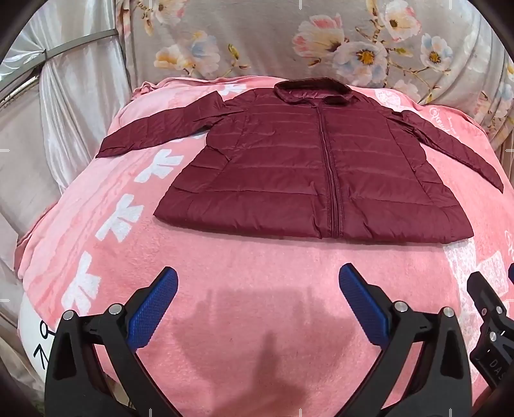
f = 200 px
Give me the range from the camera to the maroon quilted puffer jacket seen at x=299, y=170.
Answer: 0.289 meters
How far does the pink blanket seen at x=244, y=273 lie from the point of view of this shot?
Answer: 0.218 meters
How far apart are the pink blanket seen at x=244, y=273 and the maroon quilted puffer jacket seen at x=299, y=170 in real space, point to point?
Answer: 0.168 meters
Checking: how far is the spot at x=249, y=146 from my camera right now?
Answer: 0.367 meters
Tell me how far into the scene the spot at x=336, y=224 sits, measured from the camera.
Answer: 0.214 meters
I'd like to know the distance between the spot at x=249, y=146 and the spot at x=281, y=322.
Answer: 0.305 meters
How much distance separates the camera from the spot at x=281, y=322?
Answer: 0.177 meters
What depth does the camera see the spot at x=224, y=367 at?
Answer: 0.148 meters
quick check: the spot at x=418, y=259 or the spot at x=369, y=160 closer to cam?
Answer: the spot at x=418, y=259
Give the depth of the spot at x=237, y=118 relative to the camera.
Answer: 0.466 meters
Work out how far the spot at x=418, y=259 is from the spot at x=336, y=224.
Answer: 0.135 meters
